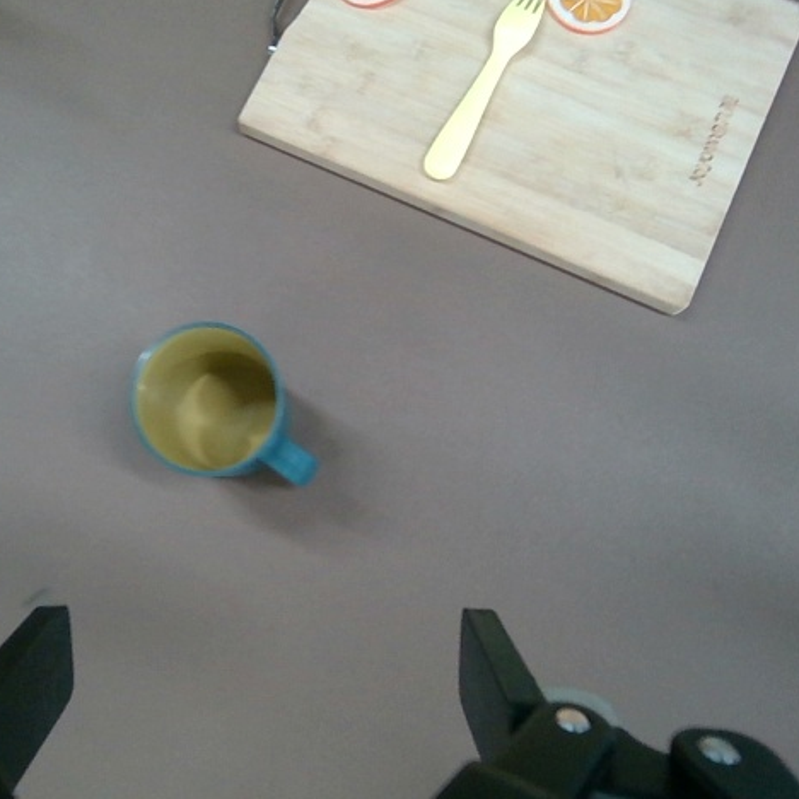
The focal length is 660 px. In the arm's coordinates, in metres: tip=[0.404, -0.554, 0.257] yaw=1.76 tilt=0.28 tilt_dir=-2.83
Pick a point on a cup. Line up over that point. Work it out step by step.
Cup: at (209, 398)
Going straight down, the gripper lands at: (308, 569)
Error right in the image ≈ -0.064 m
Error up in the image ≈ 0.112 m
Image right, in the arm's axes = (cos(yaw), sin(yaw)) = (cos(1.76), sin(1.76)) = (-0.188, 0.982)
Image up, in the arm's axes = (-sin(yaw), cos(yaw)) = (-0.982, -0.188)
Move = error right × image right + error up × image up = -0.064 × (-0.188, 0.982) + 0.112 × (-0.982, -0.188) = (-0.098, -0.084) m
Goal = tip + move = (0.404, -0.554) + (-0.098, -0.084) = (0.306, -0.638) m
Length of the move = √((-0.098)² + (-0.084)²) = 0.129 m
Lined up already (within 0.02 m)? 0.129 ≥ 0.02, so no
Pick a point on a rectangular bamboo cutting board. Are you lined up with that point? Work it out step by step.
Rectangular bamboo cutting board: at (603, 166)
Going straight down, the gripper lands at: (308, 569)
Error right in the image ≈ 0.205 m
Error up in the image ≈ 0.262 m
Image right, in the arm's axes = (cos(yaw), sin(yaw)) = (cos(1.76), sin(1.76)) = (-0.188, 0.982)
Image up, in the arm's axes = (-sin(yaw), cos(yaw)) = (-0.982, -0.188)
Move = error right × image right + error up × image up = 0.205 × (-0.188, 0.982) + 0.262 × (-0.982, -0.188) = (-0.296, 0.152) m
Goal = tip + move = (0.404, -0.554) + (-0.296, 0.152) = (0.108, -0.402) m
Length of the move = √((-0.296)² + 0.152²) = 0.333 m
Lined up (within 0.02 m)? 0.333 ≥ 0.02, so no
